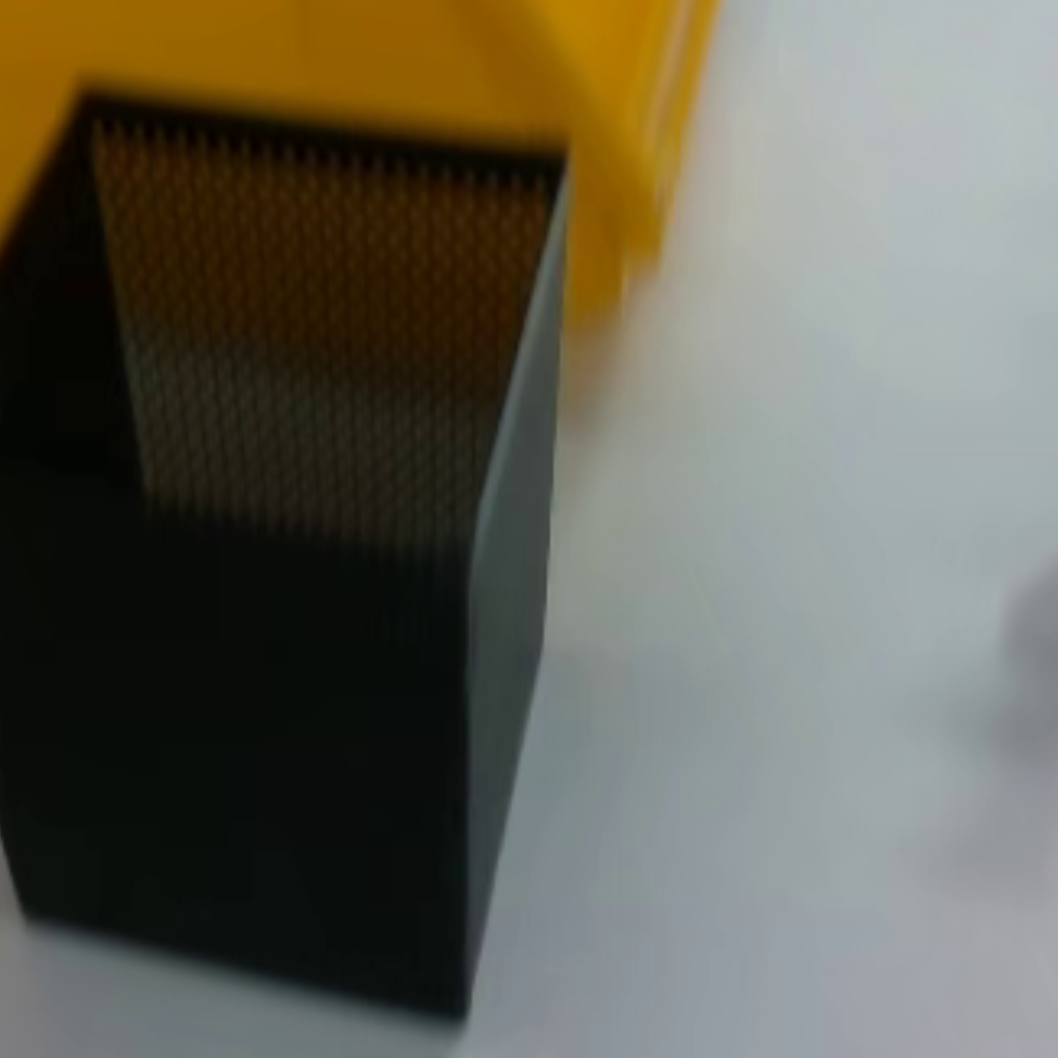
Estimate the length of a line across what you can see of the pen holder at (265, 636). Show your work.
Actual size ≈ 12.7 cm
Opposite edges: (166, 951), (272, 118)
Size in pixels = √((272 − 166)² + (951 − 118)²) = 840 px
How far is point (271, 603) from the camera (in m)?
0.24
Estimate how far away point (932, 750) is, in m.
0.31
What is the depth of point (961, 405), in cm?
36.1
